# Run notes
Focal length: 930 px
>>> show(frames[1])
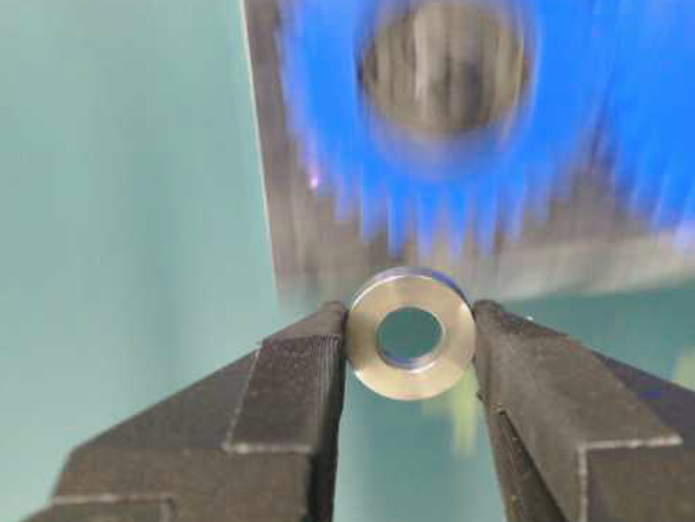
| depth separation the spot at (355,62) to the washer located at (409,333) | 7.5 cm |
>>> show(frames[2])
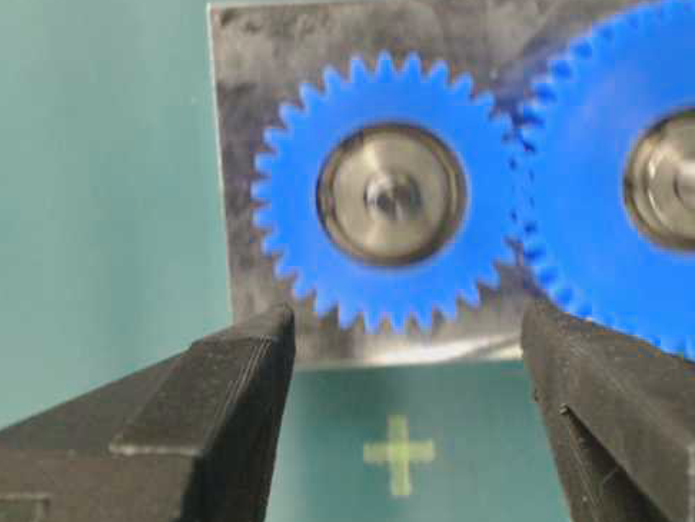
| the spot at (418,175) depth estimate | 21.2 cm |
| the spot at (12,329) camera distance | 28.5 cm |
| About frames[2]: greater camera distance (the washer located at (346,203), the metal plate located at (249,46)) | The metal plate |
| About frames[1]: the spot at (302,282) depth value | 23.8 cm |
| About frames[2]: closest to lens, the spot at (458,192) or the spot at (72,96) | The spot at (458,192) |
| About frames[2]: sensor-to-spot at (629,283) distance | 21.7 cm |
